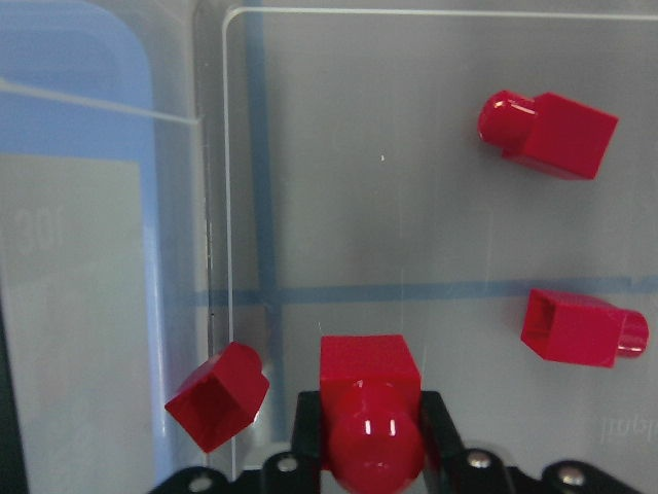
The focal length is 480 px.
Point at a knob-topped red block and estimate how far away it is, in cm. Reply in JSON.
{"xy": [553, 134], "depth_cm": 22.3}
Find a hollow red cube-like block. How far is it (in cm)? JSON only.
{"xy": [218, 400], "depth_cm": 22.2}
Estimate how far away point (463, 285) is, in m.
0.271
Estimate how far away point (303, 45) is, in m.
0.251
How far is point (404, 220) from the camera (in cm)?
26.6
